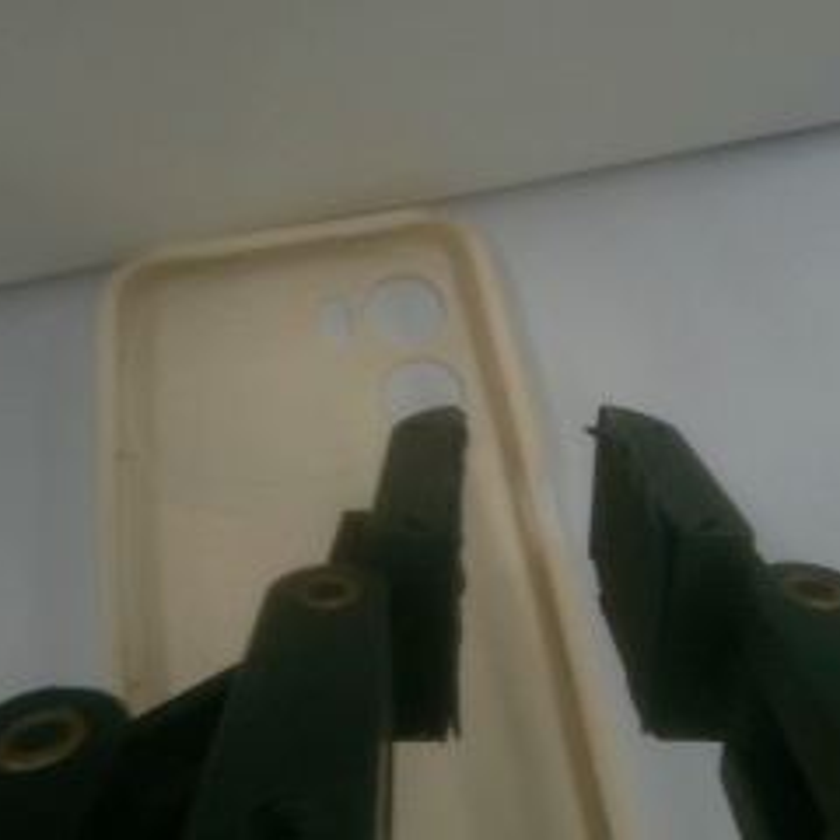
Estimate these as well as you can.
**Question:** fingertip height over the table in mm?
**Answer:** Approx. 44 mm

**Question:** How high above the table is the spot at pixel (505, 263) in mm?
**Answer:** Approx. 0 mm

